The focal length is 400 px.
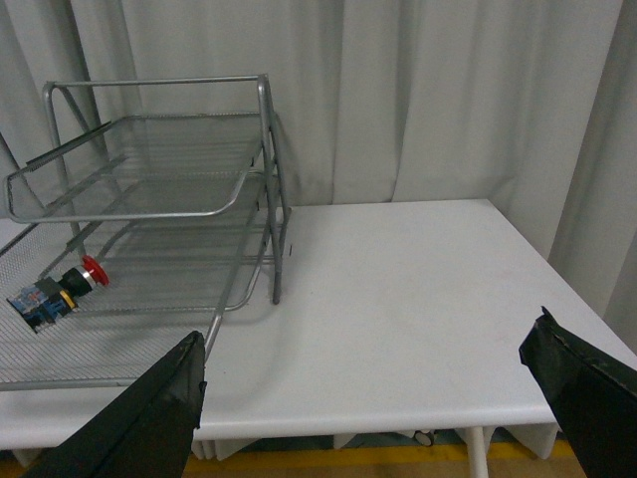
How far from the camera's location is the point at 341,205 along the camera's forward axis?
77.8 centimetres

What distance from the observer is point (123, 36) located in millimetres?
608

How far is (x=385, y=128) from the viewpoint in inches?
27.70

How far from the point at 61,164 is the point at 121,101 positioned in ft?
0.66

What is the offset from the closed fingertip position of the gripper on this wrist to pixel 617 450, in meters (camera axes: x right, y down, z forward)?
(0.048, 0.017, -0.026)

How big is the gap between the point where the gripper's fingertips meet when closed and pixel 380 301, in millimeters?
444

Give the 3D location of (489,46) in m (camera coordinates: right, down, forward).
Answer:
(0.273, -0.316, 0.629)

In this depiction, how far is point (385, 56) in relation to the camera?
2.087ft

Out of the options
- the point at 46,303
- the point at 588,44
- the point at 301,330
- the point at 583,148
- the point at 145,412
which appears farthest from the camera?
the point at 583,148

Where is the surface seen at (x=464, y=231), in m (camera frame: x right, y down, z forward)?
(0.249, -0.021, 0.679)

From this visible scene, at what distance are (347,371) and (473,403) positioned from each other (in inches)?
5.09

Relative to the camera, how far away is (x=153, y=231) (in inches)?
27.58

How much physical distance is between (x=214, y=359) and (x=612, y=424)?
424 mm

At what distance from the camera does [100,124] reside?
657mm

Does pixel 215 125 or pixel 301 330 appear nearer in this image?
pixel 301 330

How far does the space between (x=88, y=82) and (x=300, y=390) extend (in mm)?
538

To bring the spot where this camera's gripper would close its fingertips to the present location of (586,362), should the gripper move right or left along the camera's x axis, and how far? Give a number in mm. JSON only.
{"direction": "right", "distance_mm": 46}

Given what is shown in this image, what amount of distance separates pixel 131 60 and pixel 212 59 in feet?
0.42

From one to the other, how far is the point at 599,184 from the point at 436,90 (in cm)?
34.6

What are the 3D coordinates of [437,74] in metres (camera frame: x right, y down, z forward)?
(0.195, -0.279, 0.649)

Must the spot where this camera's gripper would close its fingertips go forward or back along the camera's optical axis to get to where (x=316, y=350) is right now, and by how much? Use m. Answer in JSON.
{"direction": "forward", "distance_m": 0.359}

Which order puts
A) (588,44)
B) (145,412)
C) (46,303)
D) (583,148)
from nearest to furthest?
(145,412) → (46,303) → (588,44) → (583,148)

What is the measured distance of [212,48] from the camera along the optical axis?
625 millimetres

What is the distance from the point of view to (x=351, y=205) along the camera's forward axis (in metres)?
0.78

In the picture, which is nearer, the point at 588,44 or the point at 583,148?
the point at 588,44

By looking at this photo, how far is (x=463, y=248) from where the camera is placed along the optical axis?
63.6 cm

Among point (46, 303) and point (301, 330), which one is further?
point (301, 330)
